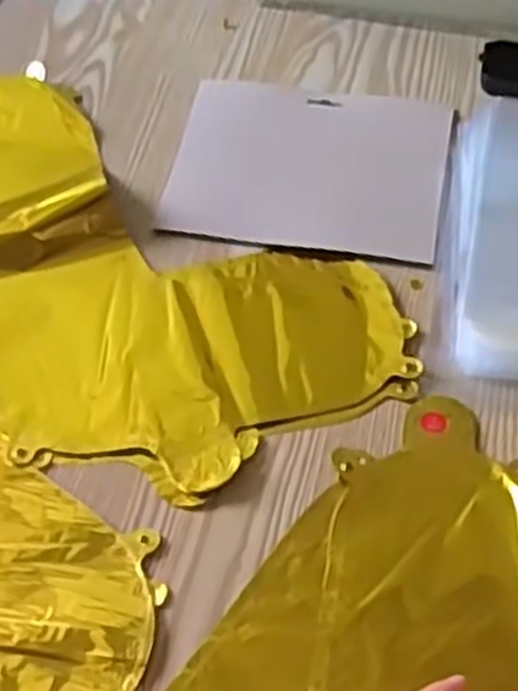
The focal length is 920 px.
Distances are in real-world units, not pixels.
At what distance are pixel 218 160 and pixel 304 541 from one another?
320mm

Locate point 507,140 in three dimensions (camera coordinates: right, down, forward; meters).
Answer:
(0.176, -0.143, 0.661)

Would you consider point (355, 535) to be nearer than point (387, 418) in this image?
Yes

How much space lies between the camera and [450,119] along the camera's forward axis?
72.4 cm

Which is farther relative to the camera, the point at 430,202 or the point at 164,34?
the point at 164,34

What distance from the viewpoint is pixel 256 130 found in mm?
719

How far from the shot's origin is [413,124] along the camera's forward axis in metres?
0.724

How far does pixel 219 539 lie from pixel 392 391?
0.464 feet

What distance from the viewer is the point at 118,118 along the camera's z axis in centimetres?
73.9

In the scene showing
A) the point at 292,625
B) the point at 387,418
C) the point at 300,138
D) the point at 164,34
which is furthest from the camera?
the point at 164,34

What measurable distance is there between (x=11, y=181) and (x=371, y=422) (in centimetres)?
33.4

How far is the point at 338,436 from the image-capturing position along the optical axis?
53.5cm

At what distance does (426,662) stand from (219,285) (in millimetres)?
286

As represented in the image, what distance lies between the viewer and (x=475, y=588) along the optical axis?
18.25 inches

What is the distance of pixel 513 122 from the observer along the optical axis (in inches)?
26.42

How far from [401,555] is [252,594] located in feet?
0.269

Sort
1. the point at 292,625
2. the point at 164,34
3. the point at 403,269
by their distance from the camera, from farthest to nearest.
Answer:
the point at 164,34 → the point at 403,269 → the point at 292,625

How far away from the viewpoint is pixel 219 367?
0.565 meters

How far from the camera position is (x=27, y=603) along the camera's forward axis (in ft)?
1.554

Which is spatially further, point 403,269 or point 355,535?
point 403,269

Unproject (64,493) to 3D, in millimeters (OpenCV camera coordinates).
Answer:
(-109, 84, 513)

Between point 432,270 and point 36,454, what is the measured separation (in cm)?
28.6

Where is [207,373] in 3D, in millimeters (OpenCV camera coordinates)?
(-31, 18, 564)
